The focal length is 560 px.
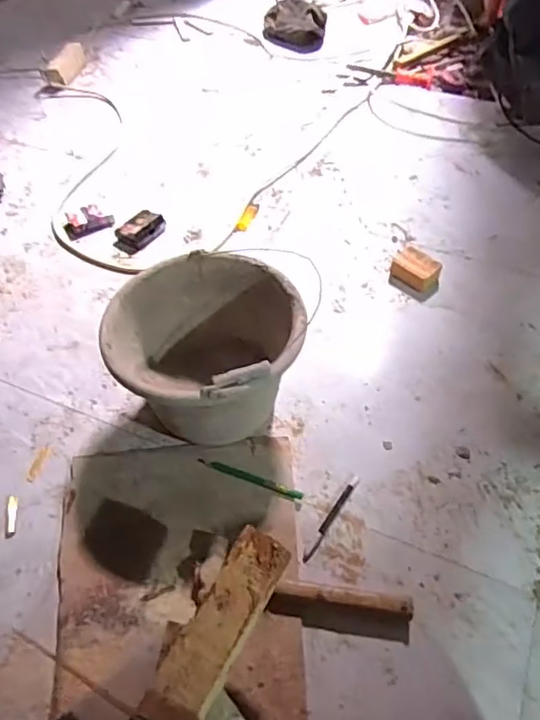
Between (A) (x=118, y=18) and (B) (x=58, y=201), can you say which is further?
(A) (x=118, y=18)

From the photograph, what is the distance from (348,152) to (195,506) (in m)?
0.959

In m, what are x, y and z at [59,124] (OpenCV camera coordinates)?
(-0.563, -0.628, 1.510)

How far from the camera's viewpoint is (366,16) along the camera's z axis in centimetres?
182.6

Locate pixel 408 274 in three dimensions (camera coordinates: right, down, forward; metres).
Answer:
(0.261, -0.161, 1.066)

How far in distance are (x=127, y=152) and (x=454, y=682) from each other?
1.312 metres

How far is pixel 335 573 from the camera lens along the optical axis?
2.531 ft

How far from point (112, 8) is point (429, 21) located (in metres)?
1.076

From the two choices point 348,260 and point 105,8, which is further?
point 105,8

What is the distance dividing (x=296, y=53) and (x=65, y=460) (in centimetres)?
140.5

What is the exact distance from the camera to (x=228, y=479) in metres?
0.808

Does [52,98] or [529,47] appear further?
[52,98]

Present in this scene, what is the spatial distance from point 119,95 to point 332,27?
718mm

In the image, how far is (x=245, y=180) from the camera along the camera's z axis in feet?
4.306

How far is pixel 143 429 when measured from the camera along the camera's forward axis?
902 millimetres

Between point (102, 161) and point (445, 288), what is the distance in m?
0.898

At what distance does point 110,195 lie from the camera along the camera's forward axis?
4.213 ft

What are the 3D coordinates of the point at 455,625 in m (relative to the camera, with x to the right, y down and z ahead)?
(0.239, 0.341, 0.726)

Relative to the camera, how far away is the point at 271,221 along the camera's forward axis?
1223mm

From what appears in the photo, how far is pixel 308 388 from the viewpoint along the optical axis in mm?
957

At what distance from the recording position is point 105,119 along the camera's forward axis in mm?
1521

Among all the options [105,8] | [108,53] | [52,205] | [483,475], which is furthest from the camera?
[105,8]

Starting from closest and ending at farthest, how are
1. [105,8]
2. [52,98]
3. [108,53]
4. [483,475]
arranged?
[483,475], [52,98], [108,53], [105,8]
